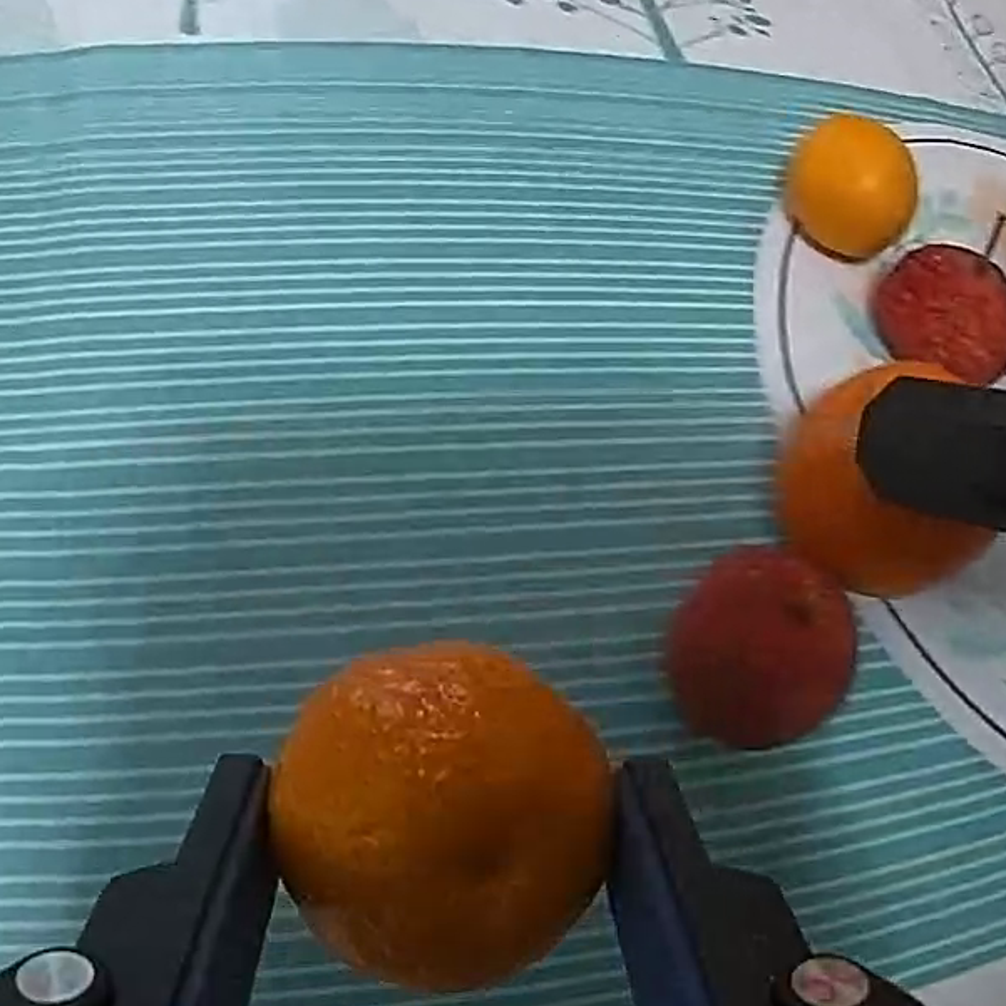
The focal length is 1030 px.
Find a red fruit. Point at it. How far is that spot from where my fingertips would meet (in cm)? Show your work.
Where the fingertips would meet: pixel (424, 795), depth ~ 13.1 cm
Red fruit: pixel (762, 643), depth ~ 16.0 cm
Forward = object depth - fingertip depth = 16.0 - 13.1 = 2.9 cm
Right of the fingertips ~ 5.5 cm
Down from the fingertips ~ -1.6 cm
Straight-line distance = sqrt(forward**2 + right**2 + down**2) = sqrt(2.9**2 + 5.5**2 + (-1.6)**2) = 6.4 cm
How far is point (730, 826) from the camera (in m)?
0.171
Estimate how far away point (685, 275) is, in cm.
22.2
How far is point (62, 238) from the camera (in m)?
0.201
